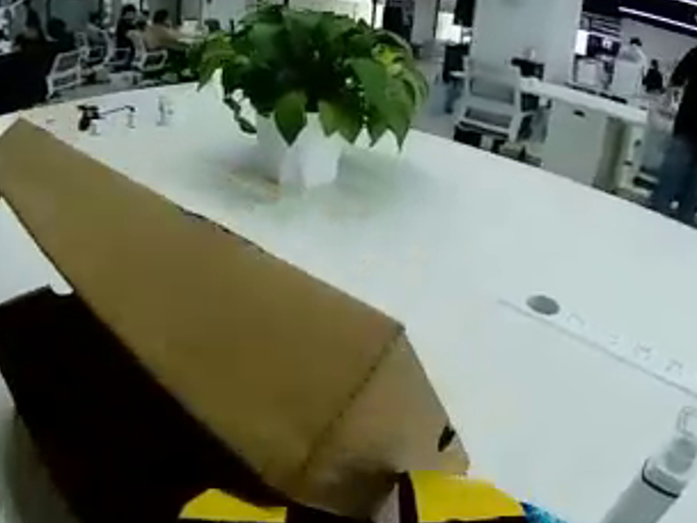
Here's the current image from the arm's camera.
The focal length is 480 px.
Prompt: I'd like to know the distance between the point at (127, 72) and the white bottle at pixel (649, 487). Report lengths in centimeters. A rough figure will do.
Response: 609 cm.

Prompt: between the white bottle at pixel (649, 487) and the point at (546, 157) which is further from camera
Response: The point at (546, 157).

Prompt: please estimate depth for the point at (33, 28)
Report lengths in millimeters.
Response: 4526 mm.

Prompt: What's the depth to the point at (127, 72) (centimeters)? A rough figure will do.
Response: 505 cm.

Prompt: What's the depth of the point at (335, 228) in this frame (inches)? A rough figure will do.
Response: 26 in.

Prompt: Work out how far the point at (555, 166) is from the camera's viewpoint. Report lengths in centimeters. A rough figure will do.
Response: 298 cm.

